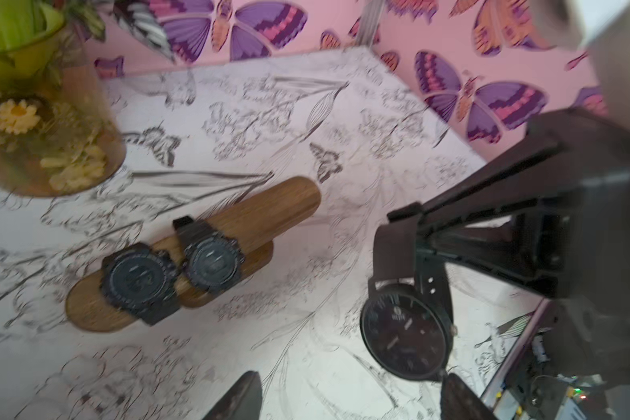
[INFO] end effector to the wooden stand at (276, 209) axial: 22.9 centimeters
[INFO] distance from fingertips to the black watch at (140, 272): 22.3 centimeters
[INFO] the wooden stand L/R of the fingertips: Left
